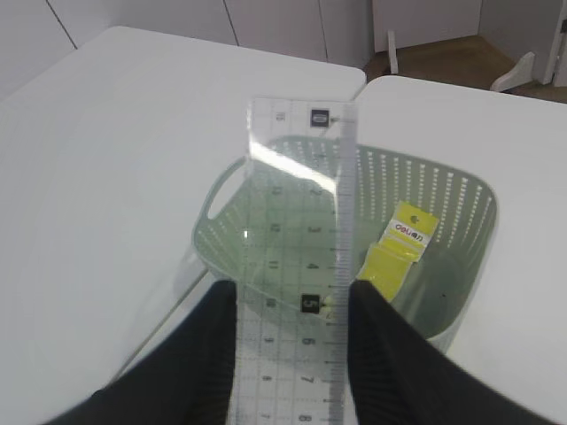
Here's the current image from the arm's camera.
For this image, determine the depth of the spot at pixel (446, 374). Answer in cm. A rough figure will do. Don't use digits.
eight centimetres
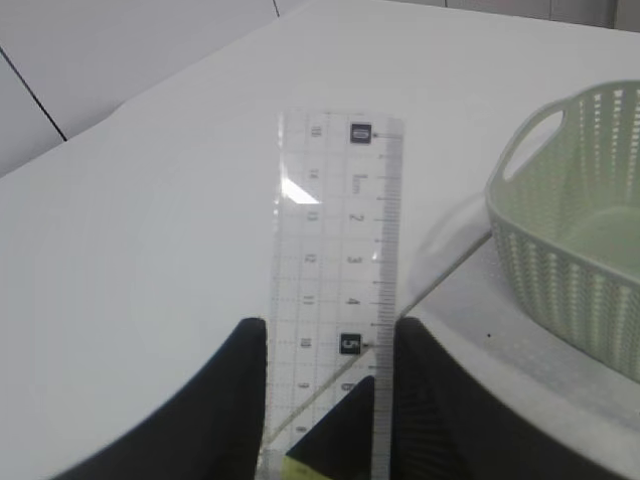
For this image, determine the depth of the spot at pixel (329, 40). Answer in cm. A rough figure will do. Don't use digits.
seventy-one centimetres
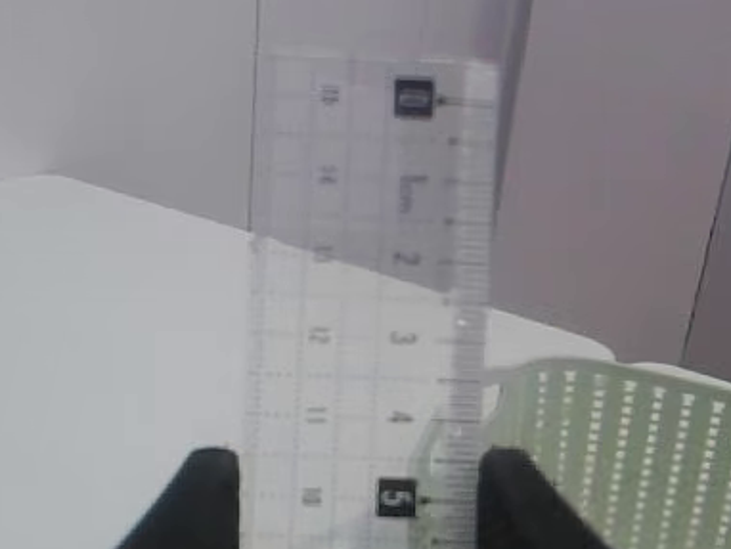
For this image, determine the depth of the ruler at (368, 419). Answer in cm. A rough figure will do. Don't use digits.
twelve centimetres
